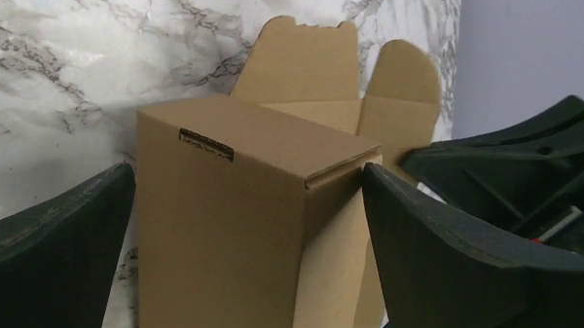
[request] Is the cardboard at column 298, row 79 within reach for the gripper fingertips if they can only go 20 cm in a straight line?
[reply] Yes.
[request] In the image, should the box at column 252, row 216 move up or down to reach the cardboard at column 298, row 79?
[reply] up
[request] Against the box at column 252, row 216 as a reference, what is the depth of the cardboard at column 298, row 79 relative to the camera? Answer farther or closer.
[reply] farther
